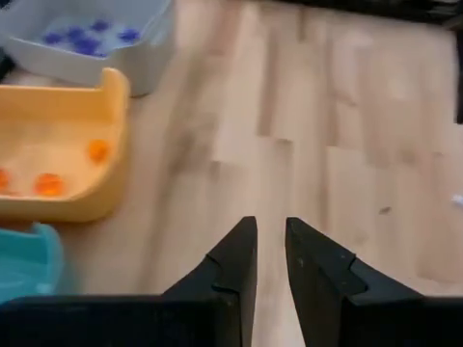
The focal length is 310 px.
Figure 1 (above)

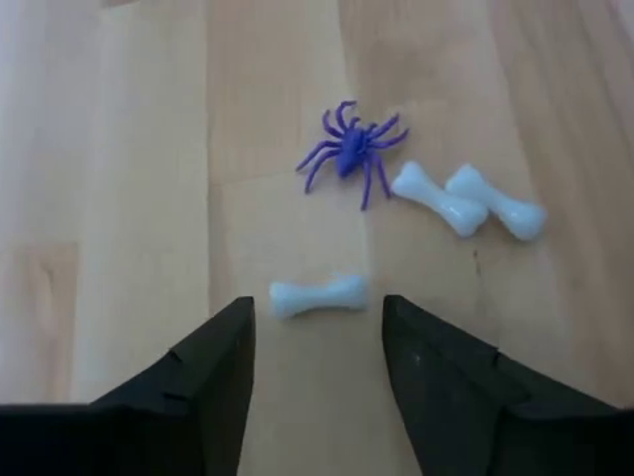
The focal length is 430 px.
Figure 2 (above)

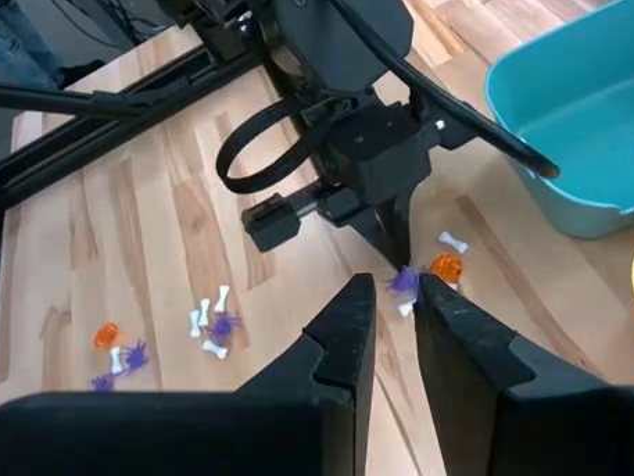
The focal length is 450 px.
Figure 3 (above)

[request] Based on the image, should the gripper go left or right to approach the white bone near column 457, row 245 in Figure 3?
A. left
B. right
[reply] B.
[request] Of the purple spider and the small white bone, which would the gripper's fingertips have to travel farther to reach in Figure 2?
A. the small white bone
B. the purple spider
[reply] B.
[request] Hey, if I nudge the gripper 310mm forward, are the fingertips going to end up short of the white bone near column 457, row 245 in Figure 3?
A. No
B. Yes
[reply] A.
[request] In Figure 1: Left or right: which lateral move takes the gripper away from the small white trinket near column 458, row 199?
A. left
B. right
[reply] A.
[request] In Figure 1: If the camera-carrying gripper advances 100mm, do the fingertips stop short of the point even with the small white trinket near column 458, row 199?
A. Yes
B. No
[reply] A.
